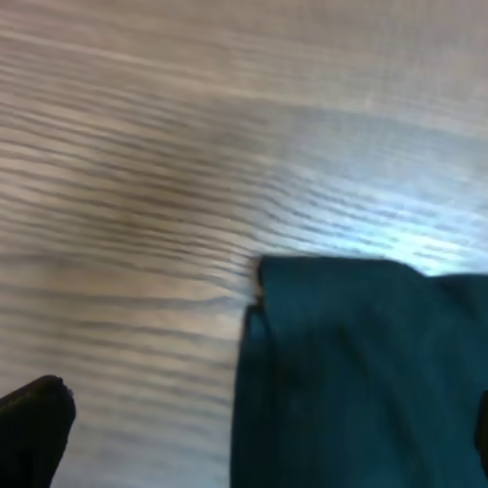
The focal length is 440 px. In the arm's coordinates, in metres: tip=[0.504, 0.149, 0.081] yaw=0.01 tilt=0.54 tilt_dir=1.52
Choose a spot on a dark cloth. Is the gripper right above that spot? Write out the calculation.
Dark cloth: pixel (380, 344)
Spot straight below the gripper: (264, 346)
Error right in the image ≈ 0.046 m
Error up in the image ≈ 0.002 m
Image right, in the arm's axes = (cos(yaw), sin(yaw)) = (cos(0.01), sin(0.01)) = (1.000, 0.010)
Image up, in the arm's axes = (-sin(yaw), cos(yaw)) = (-0.010, 1.000)
Move = error right × image right + error up × image up = 0.046 × (1.000, 0.010) + 0.002 × (-0.010, 1.000) = (0.046, 0.002) m
Target = tip + move = (0.504, 0.149) + (0.046, 0.002) = (0.550, 0.151) m
Length of the move = √(0.046² + 0.002²) = 0.046 m
Lined up (within 0.02 m)? 0.046 ≥ 0.02, so no
